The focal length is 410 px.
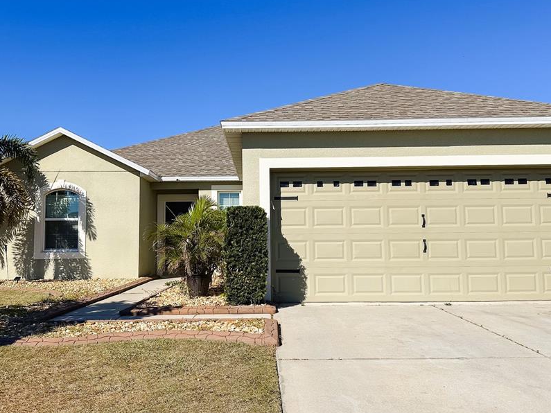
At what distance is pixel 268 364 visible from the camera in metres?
4.46

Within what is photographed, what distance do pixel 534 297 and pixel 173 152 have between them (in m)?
12.8

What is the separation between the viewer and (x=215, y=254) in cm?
834

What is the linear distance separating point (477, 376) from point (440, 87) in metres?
8.62

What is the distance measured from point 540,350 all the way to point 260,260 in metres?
4.22

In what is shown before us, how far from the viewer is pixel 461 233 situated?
8.37 meters

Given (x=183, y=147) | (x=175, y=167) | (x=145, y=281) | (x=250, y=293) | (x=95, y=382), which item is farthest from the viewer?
(x=183, y=147)

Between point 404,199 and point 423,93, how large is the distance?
3495 millimetres

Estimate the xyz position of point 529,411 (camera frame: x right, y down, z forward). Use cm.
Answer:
(203, 164, 343)

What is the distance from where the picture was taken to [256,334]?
5.60 metres

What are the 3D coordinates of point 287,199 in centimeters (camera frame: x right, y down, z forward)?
(25, -14, 840)

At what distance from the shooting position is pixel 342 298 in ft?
27.1

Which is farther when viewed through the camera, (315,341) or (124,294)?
(124,294)

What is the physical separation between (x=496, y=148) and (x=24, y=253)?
12.7 m

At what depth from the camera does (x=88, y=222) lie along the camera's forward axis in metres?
12.3

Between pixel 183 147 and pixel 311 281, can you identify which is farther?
pixel 183 147

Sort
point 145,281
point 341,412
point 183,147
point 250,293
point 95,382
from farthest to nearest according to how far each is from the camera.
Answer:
point 183,147, point 145,281, point 250,293, point 95,382, point 341,412

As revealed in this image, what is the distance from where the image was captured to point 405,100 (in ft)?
31.7

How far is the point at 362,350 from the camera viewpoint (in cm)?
512

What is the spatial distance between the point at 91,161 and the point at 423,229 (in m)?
9.65

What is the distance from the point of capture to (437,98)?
9.80 meters

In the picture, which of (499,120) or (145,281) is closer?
(499,120)

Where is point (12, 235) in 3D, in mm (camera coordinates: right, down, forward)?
(-7827, 872, 12127)
